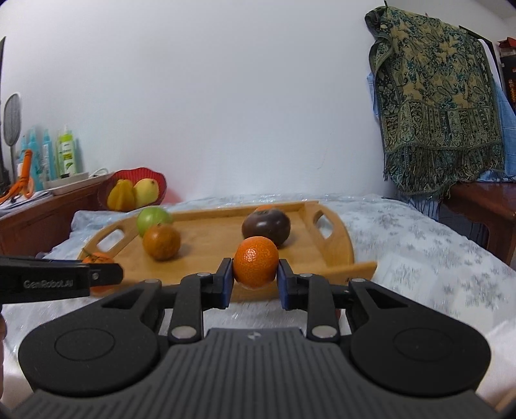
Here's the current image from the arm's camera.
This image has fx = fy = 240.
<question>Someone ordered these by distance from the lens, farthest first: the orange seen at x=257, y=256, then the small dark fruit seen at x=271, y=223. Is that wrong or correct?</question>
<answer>wrong</answer>
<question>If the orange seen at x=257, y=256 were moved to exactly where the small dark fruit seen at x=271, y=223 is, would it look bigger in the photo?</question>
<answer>no</answer>
